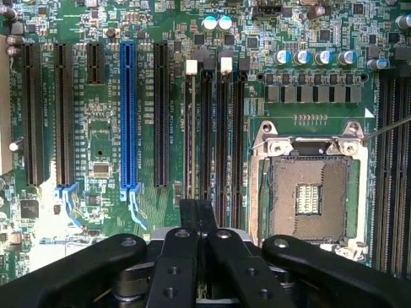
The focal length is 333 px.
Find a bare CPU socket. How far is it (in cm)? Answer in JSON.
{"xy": [305, 191], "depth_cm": 21.3}
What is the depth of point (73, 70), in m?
0.212
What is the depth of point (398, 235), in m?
0.215
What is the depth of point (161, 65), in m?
0.203
